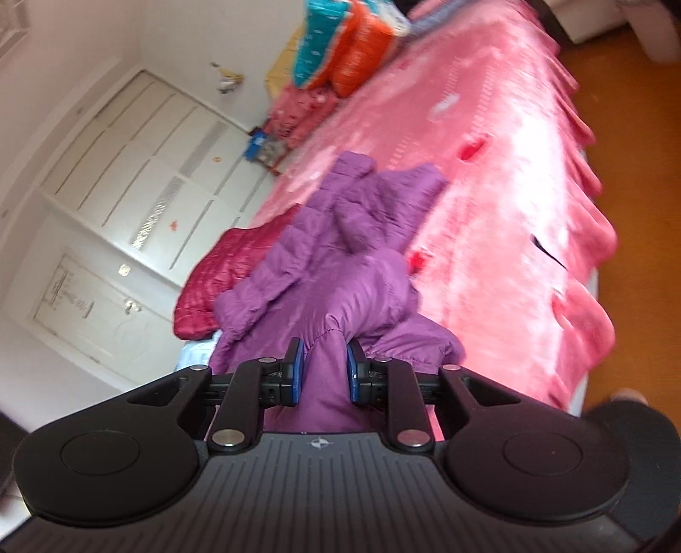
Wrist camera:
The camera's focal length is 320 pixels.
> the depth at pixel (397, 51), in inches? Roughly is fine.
42 in
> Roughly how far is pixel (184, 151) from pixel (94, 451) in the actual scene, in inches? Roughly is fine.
118 in
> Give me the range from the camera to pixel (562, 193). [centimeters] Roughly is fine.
30 cm
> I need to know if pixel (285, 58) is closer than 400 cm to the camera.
Yes
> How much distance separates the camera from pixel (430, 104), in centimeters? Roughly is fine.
65 cm
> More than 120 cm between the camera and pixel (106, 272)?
Yes
